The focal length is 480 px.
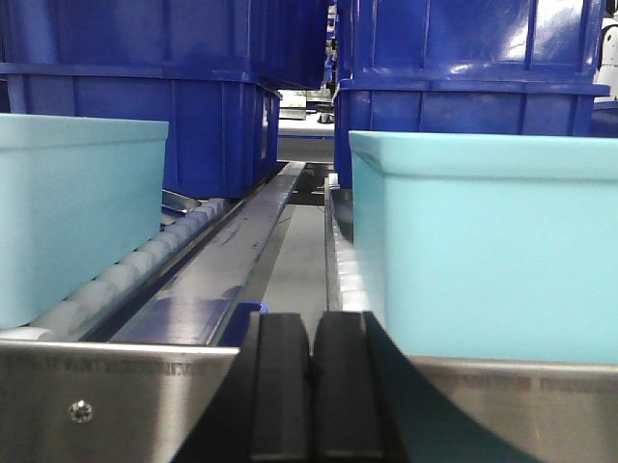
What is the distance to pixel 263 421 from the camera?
0.08 metres

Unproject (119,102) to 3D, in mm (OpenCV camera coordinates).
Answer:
(-246, -147, 623)

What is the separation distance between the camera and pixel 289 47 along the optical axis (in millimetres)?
718

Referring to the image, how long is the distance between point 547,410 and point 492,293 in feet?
0.19

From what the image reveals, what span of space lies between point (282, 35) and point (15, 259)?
1.720 feet

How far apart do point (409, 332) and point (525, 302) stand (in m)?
0.06

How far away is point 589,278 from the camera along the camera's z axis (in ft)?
0.78

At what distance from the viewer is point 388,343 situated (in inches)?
3.93

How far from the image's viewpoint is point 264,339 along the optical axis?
105 mm

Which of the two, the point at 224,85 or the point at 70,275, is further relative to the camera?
the point at 224,85

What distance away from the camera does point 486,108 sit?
62.4cm

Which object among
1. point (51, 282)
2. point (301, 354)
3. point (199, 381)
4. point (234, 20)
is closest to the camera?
point (301, 354)

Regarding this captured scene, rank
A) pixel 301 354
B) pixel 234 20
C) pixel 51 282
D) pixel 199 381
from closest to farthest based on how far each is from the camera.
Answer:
pixel 301 354
pixel 199 381
pixel 51 282
pixel 234 20

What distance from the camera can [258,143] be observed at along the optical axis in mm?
695

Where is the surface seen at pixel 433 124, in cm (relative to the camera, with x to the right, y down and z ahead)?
(16.5, -12.1, 63.5)

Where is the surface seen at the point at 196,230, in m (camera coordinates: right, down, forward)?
(-0.119, 0.015, 0.507)

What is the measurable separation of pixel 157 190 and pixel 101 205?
0.366ft

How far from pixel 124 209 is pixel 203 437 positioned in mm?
343

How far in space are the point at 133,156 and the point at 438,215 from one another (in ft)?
0.89

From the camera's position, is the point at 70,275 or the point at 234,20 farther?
the point at 234,20

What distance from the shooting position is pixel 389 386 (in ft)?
0.27

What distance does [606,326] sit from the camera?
24.4 cm
